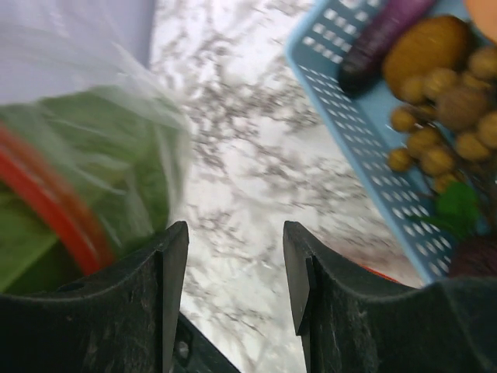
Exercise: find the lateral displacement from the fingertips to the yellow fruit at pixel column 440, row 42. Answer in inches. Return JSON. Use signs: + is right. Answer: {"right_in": 6.1}
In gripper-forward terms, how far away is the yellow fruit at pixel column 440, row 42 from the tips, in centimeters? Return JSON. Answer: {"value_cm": 14.9}
